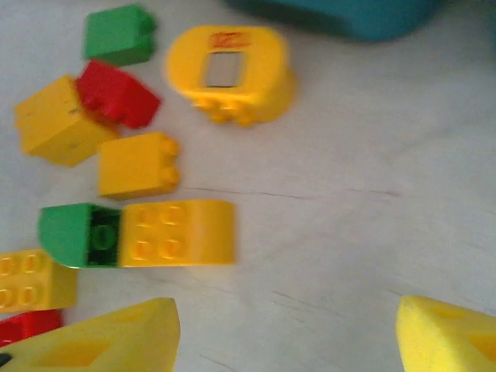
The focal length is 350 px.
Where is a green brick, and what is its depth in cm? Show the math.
Location: (119, 40)
Opposite edges: (84, 33), (152, 36)
Apparent size = sqrt((152 - 84)**2 + (36 - 33)**2) = 68 px
Physical size ~ 4.4 cm
Depth = focal length * physical size / apparent size = 350 * 4.4 / 68 = 22.6 cm
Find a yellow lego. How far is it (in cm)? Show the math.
Location: (60, 133)
Opposite edges: (22, 150), (85, 110)
Apparent size = sqrt((85 - 22)**2 + (150 - 110)**2) = 75 px
Physical size ~ 4.1 cm
Depth = focal length * physical size / apparent size = 350 * 4.1 / 75 = 19.1 cm
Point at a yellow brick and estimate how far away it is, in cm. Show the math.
Location: (34, 282)
Opposite edges: (35, 249), (40, 308)
Apparent size = sqrt((40 - 35)**2 + (308 - 249)**2) = 59 px
Physical size ~ 3.1 cm
Depth = focal length * physical size / apparent size = 350 * 3.1 / 59 = 18.4 cm
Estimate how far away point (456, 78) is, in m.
0.17
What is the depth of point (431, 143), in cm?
16.9
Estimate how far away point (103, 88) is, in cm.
18.4
